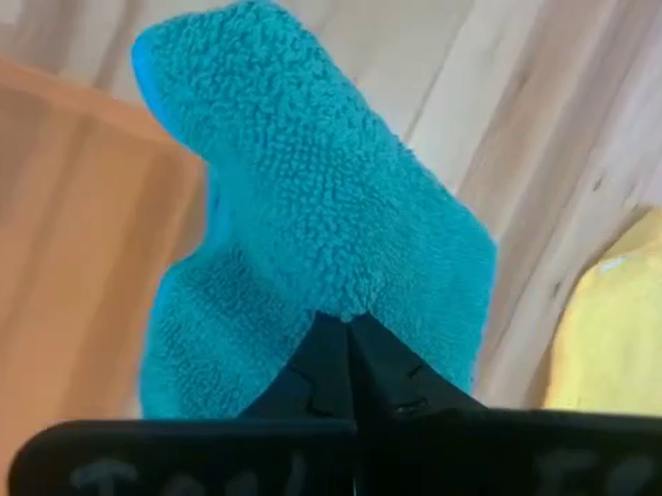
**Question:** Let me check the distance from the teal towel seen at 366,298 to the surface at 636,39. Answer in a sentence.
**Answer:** I'd say 12.4 inches.

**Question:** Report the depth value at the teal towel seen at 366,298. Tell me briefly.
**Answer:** Roughly 4.4 inches.

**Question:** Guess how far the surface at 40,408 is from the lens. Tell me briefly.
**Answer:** Looks like 9.7 inches.

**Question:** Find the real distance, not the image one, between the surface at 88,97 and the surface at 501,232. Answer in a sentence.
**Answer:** That's roughly 10.4 inches.

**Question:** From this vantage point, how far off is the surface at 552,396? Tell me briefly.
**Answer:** Looks like 13.3 inches.

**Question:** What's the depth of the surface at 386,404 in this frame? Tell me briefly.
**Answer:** Depth: 2.6 inches.

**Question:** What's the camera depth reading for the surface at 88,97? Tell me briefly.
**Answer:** 9.0 inches from the camera.

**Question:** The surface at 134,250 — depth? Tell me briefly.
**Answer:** Depth: 9.7 inches.

